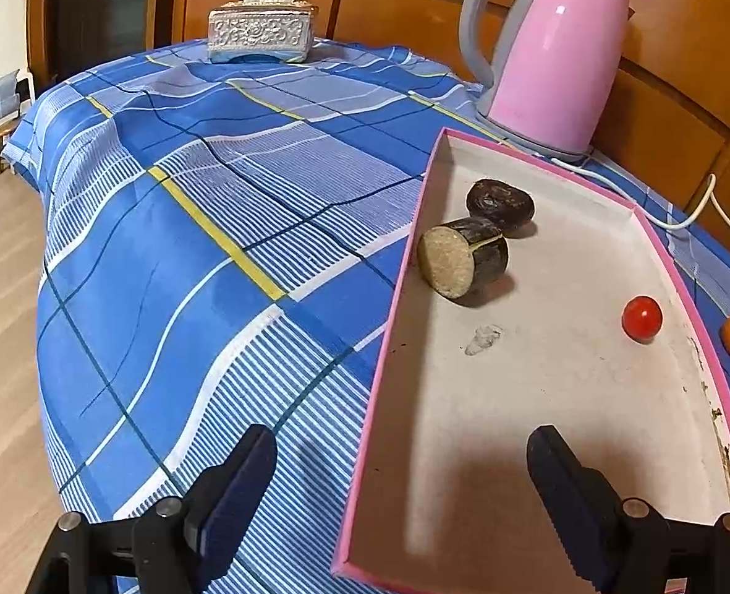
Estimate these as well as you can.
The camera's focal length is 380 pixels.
Prompt: Roughly how far is the blue checked cloth located at column 206, row 240 from the pink kettle located at column 552, row 73 in the actual scene? Answer in a sentence.
Response: The blue checked cloth located at column 206, row 240 and the pink kettle located at column 552, row 73 are 366 millimetres apart.

Prompt: Check if the cut dark cylinder located at column 464, row 262 is closer to camera than the pink kettle located at column 552, row 73.
Response: Yes

Prompt: Which would the camera see as farther away: the tissue box located at column 262, row 33 or the red tomato located at column 642, row 317? Answer in a sentence.
Response: Comparing how far the tissue box located at column 262, row 33 and the red tomato located at column 642, row 317 are from the camera, the farther is the tissue box.

Prompt: How far from the camera would you say the dark fruit located at column 500, row 203 is? Answer in a sentence.
Response: The dark fruit located at column 500, row 203 has a depth from the camera of 221 millimetres.

Prompt: Can you tell me whether the point at column 546, row 210 or the point at column 122, row 338 is closer to the camera? Answer in a sentence.
Response: When the point at column 546, row 210 and the point at column 122, row 338 are compared by distance to the camera, the closer is the point at column 122, row 338.

Prompt: How far does the blue checked cloth located at column 206, row 240 lie from the point of view of this shot? Answer in a sentence.
Response: The blue checked cloth located at column 206, row 240 is at a depth of 190 millimetres.

Prompt: The point at column 346, row 66 or the point at column 278, row 563: which one is farther away from the camera? Answer in a sentence.
Response: In terms of distance to the camera, between the point at column 346, row 66 and the point at column 278, row 563 the larger belongs to the point at column 346, row 66.

